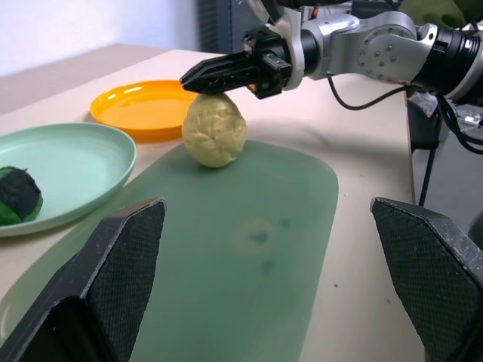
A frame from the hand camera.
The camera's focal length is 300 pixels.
How much is the width of the pale yellow fruit (meters)? Leave out the unit.
0.070
How far from the camera would you say the dark green ball is (meters)? Leave out the unit.
0.246
Compute the depth of the pale yellow fruit in camera coordinates. (Unit: meters) Leave out the unit.
0.312
The pale yellow fruit is how far from the green mat (meters)? Leave out the unit.
0.132
